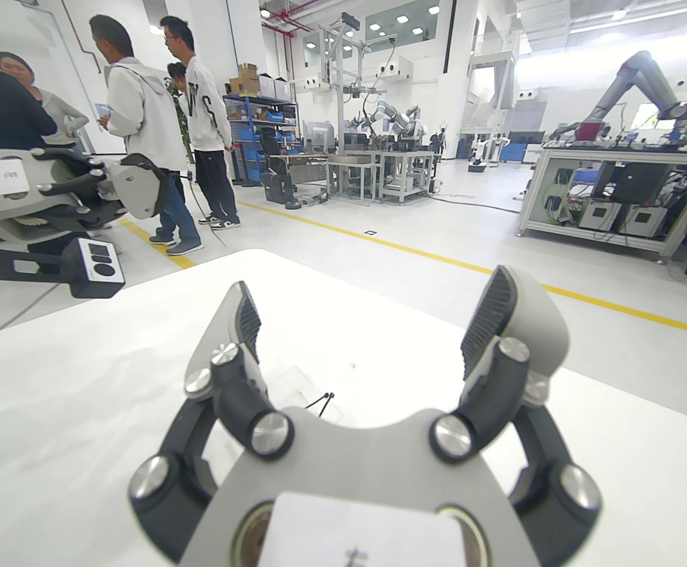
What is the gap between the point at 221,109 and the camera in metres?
2.25

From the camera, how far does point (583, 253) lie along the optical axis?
2.38m

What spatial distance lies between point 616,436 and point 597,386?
0.243ft

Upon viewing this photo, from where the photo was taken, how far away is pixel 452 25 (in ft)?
17.86

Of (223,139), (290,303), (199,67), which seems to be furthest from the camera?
(223,139)

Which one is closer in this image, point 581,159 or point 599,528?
point 599,528

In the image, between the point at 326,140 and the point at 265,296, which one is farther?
the point at 326,140

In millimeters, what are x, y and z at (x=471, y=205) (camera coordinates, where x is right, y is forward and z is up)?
(1835, 4075, 1028)

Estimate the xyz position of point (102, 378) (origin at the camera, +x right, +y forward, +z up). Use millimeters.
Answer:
(-357, 325, -154)

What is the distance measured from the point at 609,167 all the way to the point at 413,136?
8.418ft

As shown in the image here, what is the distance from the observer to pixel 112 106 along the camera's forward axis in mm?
1690

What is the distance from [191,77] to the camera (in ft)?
6.85

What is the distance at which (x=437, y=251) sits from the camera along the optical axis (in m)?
2.44

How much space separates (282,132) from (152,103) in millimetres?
3353

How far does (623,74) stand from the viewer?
86.16 inches

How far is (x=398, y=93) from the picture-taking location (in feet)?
21.16

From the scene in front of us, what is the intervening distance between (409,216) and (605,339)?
2519 millimetres

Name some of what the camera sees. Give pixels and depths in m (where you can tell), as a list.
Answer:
- clear plate [302,379]
- black strip [324,403]: 0.305 m
